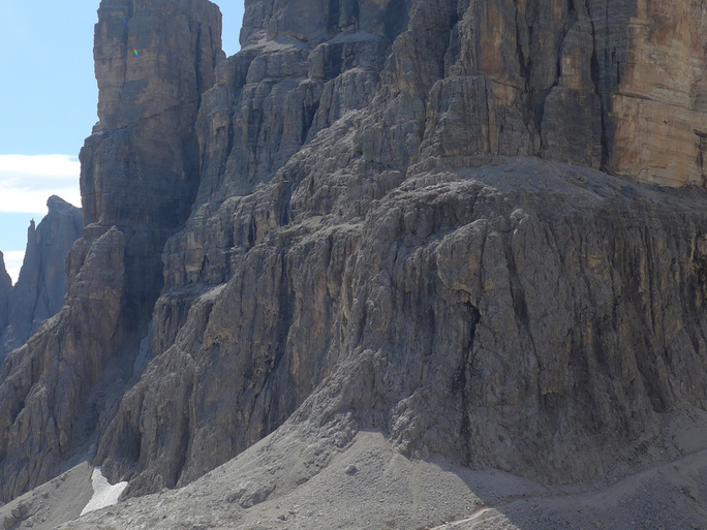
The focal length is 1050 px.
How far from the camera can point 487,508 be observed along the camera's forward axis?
236 ft

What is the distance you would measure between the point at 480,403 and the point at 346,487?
39.8 feet

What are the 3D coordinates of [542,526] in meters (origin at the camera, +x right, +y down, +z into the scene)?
(11.81, 16.78, 70.43)

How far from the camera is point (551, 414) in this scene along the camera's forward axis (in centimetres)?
8103

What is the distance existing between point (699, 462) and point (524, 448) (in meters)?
12.4

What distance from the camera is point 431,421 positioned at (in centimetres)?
7959

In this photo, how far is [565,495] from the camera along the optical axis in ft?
247

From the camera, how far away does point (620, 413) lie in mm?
82743

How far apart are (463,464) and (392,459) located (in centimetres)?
502

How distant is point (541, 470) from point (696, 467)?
1112 centimetres

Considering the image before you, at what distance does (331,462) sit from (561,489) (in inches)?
651

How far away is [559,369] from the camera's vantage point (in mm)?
83025

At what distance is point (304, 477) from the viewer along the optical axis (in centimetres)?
8022

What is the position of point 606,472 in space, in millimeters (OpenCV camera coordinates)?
(17529, 14711, 78264)

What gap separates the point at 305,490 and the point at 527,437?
16.5 m

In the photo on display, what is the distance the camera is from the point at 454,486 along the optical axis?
74.2 meters

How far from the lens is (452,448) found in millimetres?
77877

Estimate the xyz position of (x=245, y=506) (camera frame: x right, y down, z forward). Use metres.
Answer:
(-8.25, 18.32, 79.66)
